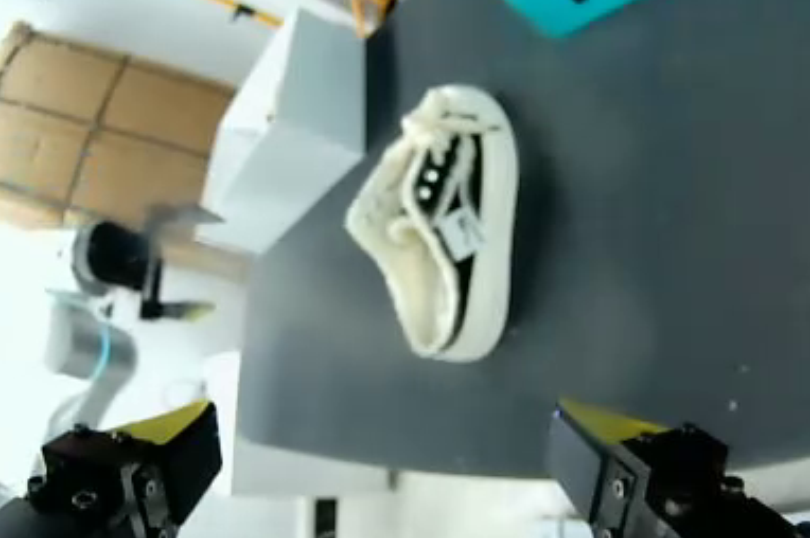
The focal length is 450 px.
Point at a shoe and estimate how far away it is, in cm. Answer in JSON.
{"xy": [431, 214], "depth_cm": 33.2}
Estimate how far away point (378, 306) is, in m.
0.499
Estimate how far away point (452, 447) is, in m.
0.355
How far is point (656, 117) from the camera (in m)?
0.271
